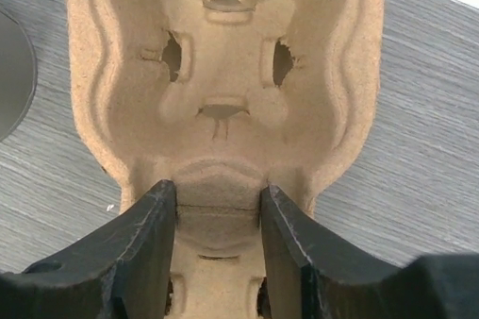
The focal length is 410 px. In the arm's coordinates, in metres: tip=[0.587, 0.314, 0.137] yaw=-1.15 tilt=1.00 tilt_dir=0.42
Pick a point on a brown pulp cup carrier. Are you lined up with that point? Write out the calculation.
Brown pulp cup carrier: at (225, 2)
Going straight down, the gripper lands at: (216, 193)
Gap right in the picture ≈ 0.003 m
Gap up in the picture ≈ 0.078 m
Picture right, in the arm's axes = (cos(yaw), sin(yaw)) = (cos(-1.15), sin(-1.15)) = (0.408, -0.913)
Picture up, in the arm's axes = (-sin(yaw), cos(yaw)) = (0.913, 0.408)
Move = gap right * picture right + gap up * picture up = 0.003 * (0.408, -0.913) + 0.078 * (0.913, 0.408) = (0.072, 0.029) m
Goal = tip + move = (0.587, 0.314) + (0.072, 0.029) = (0.659, 0.343) m
Distance to move = sqrt(0.072^2 + 0.029^2) = 0.078 m
Lined up (within 0.02 m)? 0.078 >= 0.02, so no
